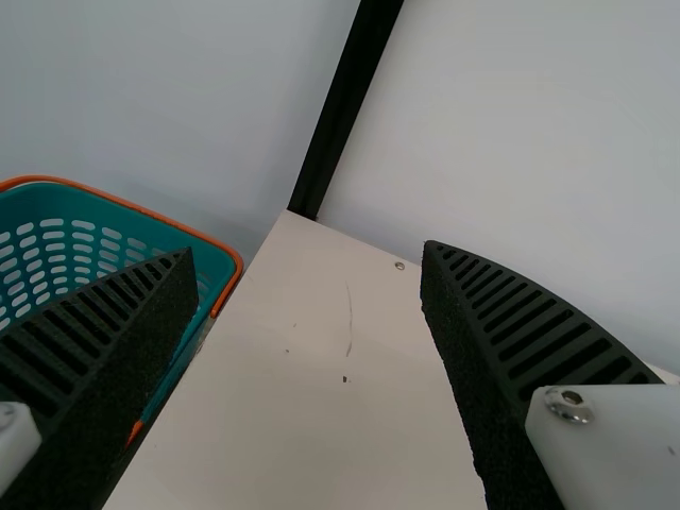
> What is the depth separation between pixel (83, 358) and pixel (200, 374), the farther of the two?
24.9 centimetres.
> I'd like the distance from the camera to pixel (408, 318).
47.0 centimetres.
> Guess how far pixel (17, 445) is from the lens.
6.4 centimetres.
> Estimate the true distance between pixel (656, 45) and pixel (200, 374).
54.2 centimetres.
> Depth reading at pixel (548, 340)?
8.3 centimetres.
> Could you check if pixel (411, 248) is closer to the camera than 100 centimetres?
Yes.
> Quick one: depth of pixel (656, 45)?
42.2 centimetres.
